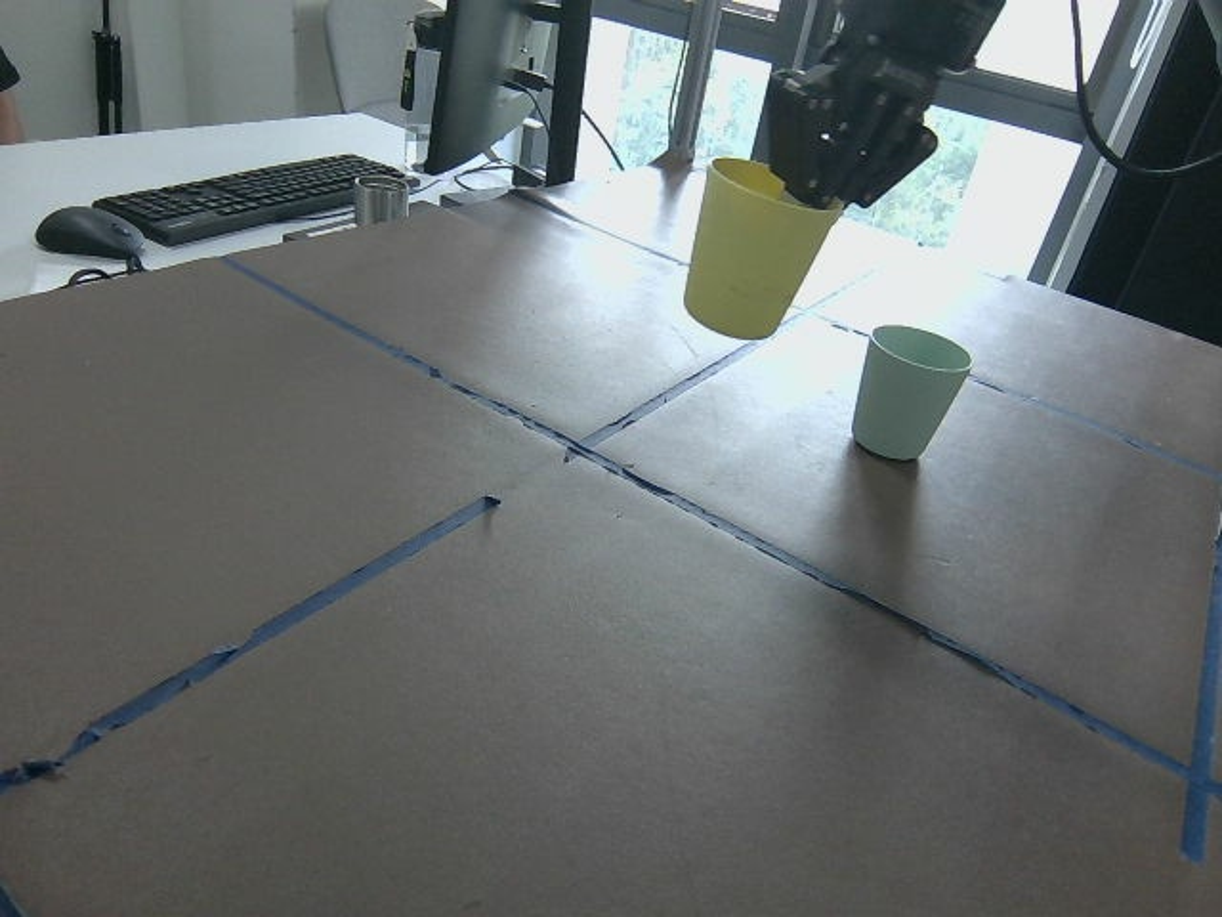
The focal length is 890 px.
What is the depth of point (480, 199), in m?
1.064
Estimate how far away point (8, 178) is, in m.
1.065
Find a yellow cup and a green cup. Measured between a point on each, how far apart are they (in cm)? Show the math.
Yellow cup: at (757, 247), depth ≈ 57.0 cm
Green cup: at (913, 371), depth ≈ 62.6 cm
Difference in the image plane ≈ 14.0 cm
Depth difference = 62.6 - 57.0 = 5.6 cm
Straight-line distance = √(difference in the image plane² + depth difference²) = √(14.0² + 5.6²) = 15.1 cm
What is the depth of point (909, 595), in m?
0.536
